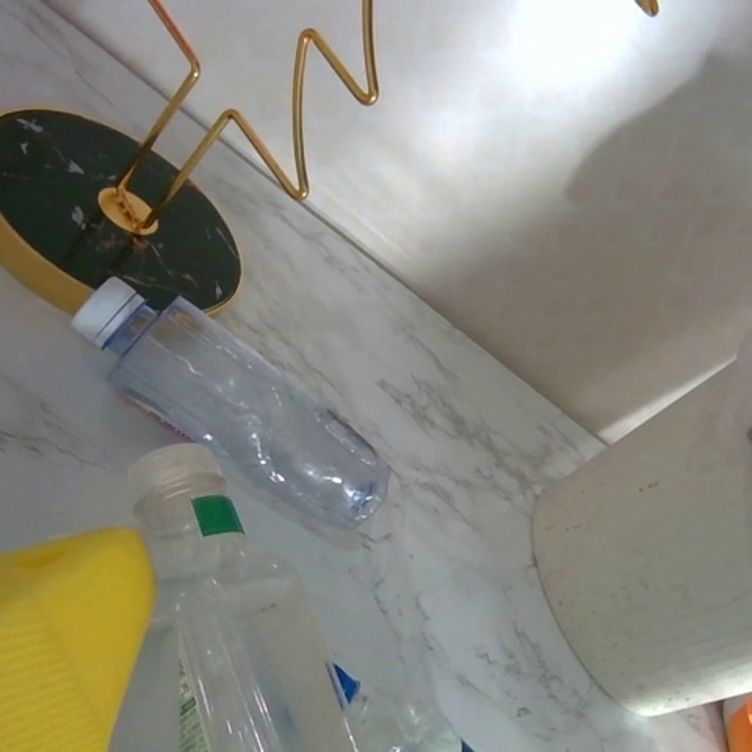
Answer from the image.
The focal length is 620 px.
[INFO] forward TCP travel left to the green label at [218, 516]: 13.0 centimeters.
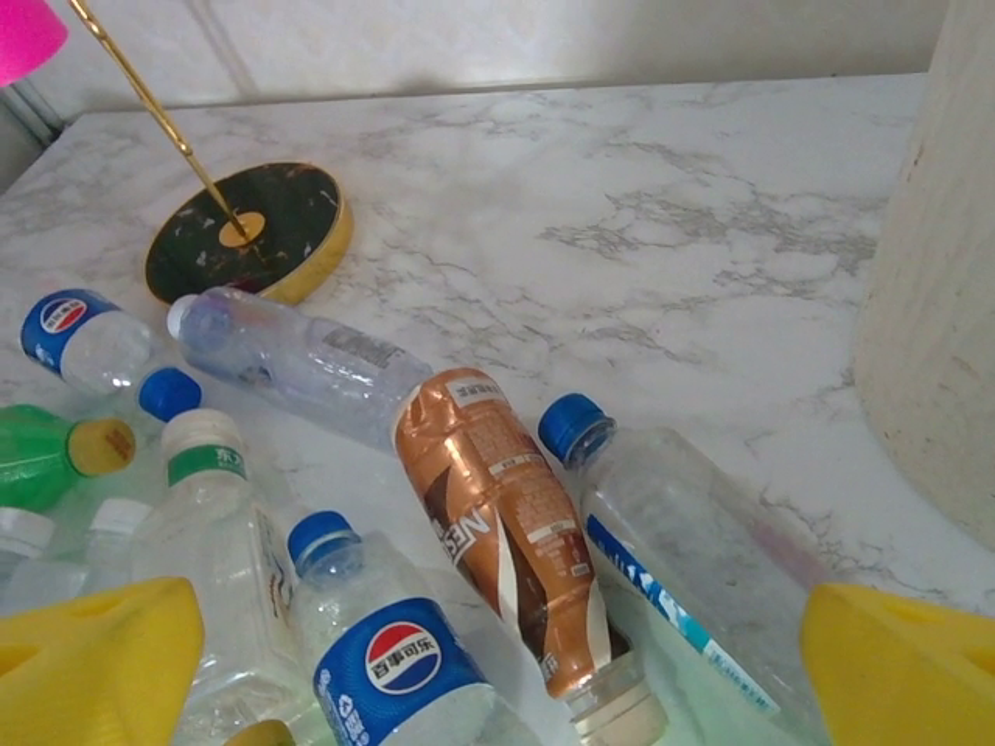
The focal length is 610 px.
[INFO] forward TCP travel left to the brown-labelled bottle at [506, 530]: 12.0 centimeters.
